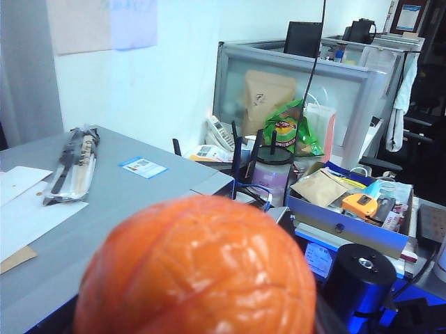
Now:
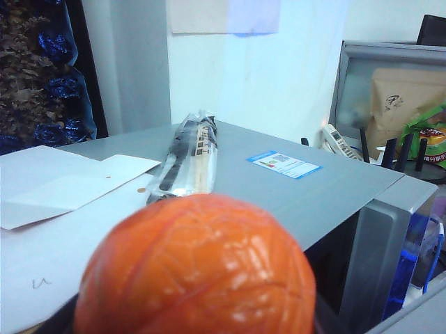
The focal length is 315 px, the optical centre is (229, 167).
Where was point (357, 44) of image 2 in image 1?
[233, 47]
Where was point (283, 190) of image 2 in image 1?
[137, 187]
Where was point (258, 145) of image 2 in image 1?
[129, 152]
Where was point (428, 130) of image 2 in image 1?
[280, 123]
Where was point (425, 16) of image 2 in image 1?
[290, 22]
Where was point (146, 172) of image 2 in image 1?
[42, 179]
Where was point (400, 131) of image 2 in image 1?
[263, 122]
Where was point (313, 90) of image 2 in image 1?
[196, 89]
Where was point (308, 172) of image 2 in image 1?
[158, 173]
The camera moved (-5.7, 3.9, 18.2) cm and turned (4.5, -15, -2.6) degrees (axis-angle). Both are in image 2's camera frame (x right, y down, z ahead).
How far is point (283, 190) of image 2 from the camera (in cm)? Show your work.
In image 1: (137, 187)
Lens distortion: small
Corrected for the turn = (137, 187) rotated by (-4.5, 15, 2.6) degrees = (220, 209)
Shift in x = 220 - 283 = -63 px
Pixels from centre = 220 - 229 = -9 px
Depth = (focal length * move right - pixels from centre * move ahead) / shift = (315 * (-5.7) - (-9) * 18.2) / (-63) = (-1795.5 - (-163.8)) / (-63) = -1631.7 / (-63) = 25.9 cm
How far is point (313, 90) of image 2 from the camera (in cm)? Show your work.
In image 1: (196, 89)
Lens distortion: small
Corrected for the turn = (196, 89) rotated by (-4.5, 15, 2.6) degrees = (282, 115)
Shift in x = 282 - 313 = -31 px
Pixels from centre = 282 - 229 = 53 px
Depth = (focal length * move right - pixels from centre * move ahead) / shift = (315 * (-5.7) - 53 * 18.2) / (-31) = (-1795.5 - 964.6) / (-31) = -2760.1 / (-31) = 89.0 cm
